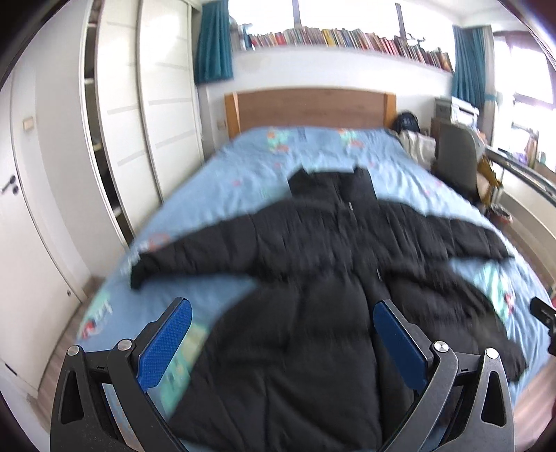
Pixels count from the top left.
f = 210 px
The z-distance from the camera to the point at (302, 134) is 1.527 m.
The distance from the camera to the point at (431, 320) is 0.269 m.
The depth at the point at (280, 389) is 0.222 m.
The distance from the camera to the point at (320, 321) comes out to 0.302 m.
